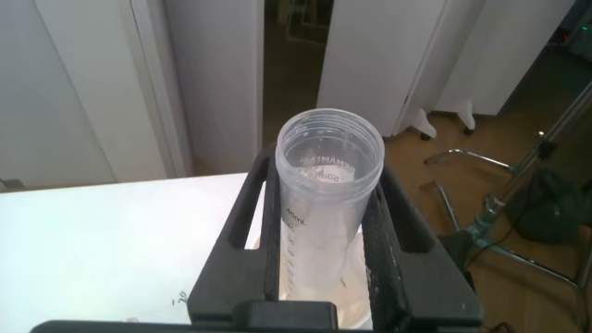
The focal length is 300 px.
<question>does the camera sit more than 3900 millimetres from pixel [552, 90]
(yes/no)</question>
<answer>No.</answer>
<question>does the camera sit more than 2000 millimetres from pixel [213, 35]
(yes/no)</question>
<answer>No.</answer>
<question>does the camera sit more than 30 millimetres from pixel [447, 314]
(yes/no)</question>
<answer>Yes.</answer>
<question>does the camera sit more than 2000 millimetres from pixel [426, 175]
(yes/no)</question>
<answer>No.</answer>
